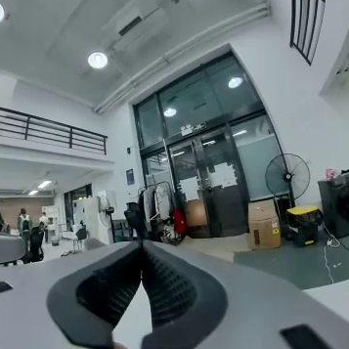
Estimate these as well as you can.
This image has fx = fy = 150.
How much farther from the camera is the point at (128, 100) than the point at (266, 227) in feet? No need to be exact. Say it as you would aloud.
Eight feet.

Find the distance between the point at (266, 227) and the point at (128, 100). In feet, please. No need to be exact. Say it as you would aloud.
Eighteen feet.

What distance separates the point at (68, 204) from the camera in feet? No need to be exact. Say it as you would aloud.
Twenty feet.

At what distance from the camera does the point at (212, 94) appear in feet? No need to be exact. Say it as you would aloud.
Thirteen feet.

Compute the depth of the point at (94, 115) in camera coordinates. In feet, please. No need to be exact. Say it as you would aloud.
Sixteen feet.

